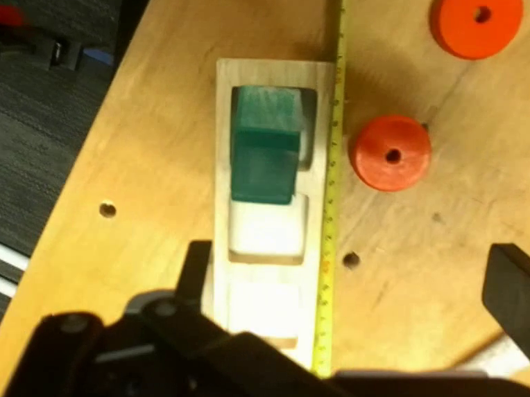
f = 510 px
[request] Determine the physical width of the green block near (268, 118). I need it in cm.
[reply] 2.9 cm or so.
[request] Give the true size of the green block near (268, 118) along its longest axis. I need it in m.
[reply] I'd put the green block near (268, 118) at 0.051 m.
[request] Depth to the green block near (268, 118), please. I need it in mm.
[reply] 213 mm, roughly.
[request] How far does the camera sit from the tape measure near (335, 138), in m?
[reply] Estimated at 0.245 m.
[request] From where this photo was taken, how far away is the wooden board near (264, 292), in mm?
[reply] About 280 mm.
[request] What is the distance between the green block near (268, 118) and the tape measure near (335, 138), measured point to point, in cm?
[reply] I'd say 4.6 cm.
